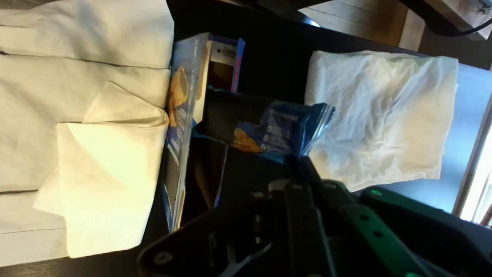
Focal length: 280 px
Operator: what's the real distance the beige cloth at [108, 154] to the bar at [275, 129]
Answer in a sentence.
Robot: The distance is about 0.245 m.
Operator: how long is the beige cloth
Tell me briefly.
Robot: Looks like 0.171 m.
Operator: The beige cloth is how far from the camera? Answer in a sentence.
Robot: That's 0.328 m.
